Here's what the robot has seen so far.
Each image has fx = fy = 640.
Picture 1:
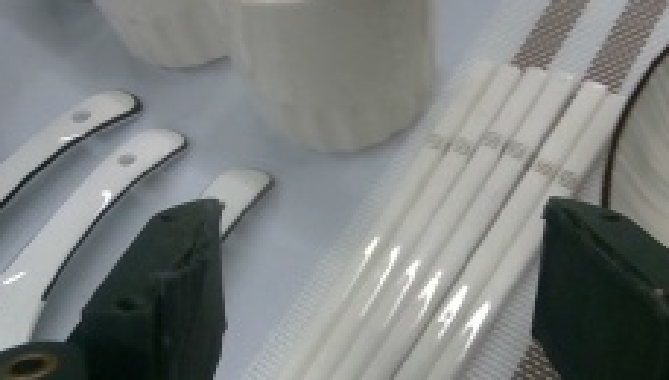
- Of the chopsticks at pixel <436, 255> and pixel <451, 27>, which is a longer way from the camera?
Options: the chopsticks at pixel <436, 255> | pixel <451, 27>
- pixel <451, 27>
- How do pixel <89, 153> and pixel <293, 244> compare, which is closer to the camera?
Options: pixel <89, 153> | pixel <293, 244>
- pixel <293, 244>
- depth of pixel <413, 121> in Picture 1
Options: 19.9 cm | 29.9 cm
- 19.9 cm
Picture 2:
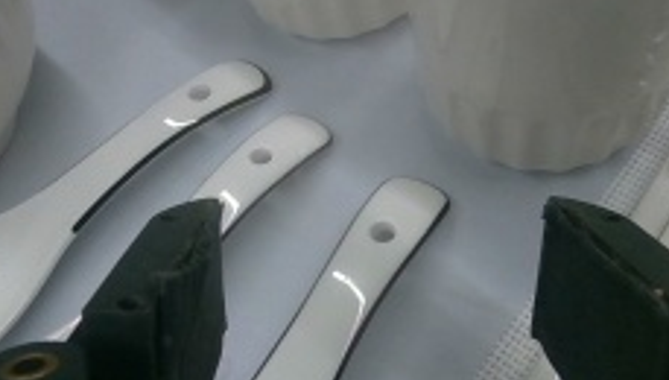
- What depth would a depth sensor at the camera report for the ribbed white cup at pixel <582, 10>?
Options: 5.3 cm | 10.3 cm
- 10.3 cm
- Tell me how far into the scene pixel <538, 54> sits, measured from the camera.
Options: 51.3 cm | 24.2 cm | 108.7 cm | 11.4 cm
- 11.4 cm
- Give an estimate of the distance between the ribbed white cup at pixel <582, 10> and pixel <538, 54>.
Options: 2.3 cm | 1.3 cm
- 1.3 cm
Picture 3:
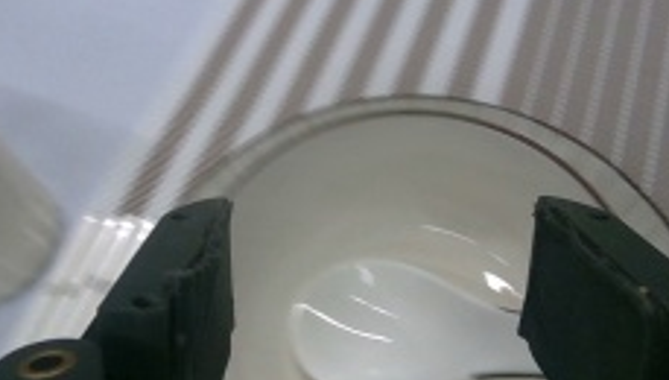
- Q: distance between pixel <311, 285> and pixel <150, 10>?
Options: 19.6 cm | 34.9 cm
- 19.6 cm
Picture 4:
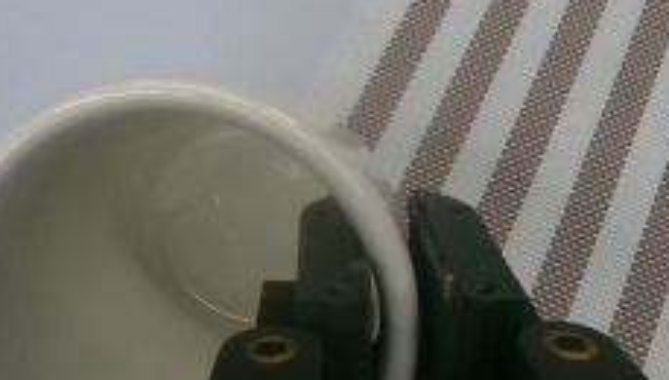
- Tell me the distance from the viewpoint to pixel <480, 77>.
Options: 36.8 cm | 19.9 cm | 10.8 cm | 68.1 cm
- 19.9 cm
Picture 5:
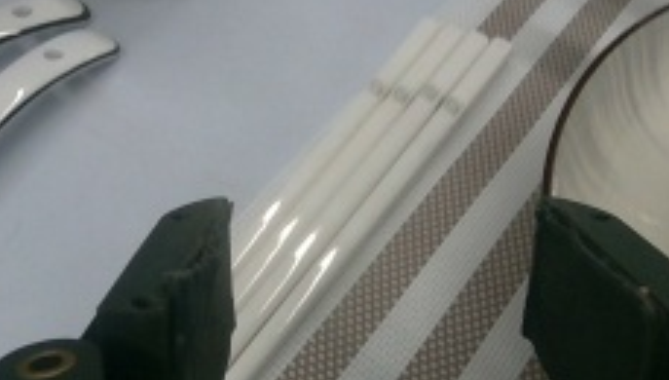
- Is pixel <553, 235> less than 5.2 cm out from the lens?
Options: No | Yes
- No
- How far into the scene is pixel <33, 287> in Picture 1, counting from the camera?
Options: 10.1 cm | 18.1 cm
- 18.1 cm
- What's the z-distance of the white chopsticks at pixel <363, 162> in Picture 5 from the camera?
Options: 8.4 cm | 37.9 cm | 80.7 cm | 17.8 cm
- 17.8 cm
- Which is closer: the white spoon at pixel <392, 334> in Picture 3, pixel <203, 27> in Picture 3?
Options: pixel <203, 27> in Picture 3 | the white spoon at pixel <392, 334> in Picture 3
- the white spoon at pixel <392, 334> in Picture 3
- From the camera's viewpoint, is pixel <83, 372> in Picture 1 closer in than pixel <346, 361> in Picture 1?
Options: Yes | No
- Yes
